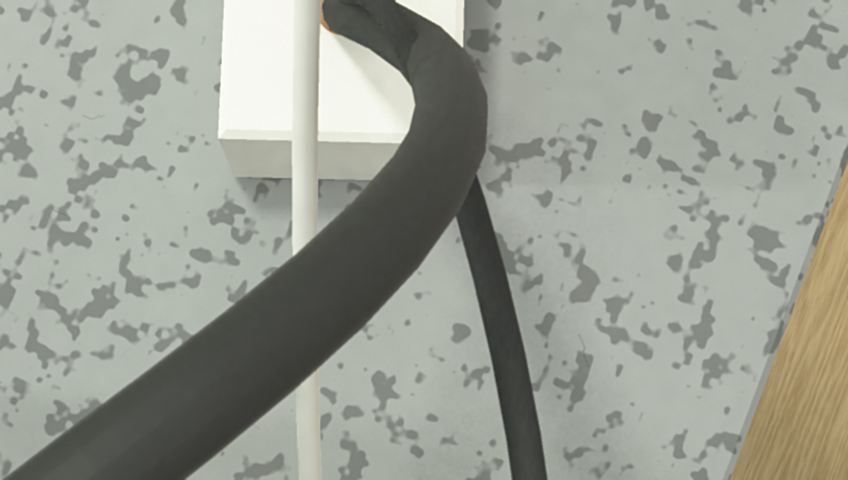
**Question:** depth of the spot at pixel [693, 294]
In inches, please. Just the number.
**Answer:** 21.7

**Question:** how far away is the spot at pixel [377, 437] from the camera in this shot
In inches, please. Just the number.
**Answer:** 21.4

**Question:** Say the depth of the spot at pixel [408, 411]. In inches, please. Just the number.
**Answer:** 21.4

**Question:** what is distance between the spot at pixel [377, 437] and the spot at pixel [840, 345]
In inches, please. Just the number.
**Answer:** 27.9

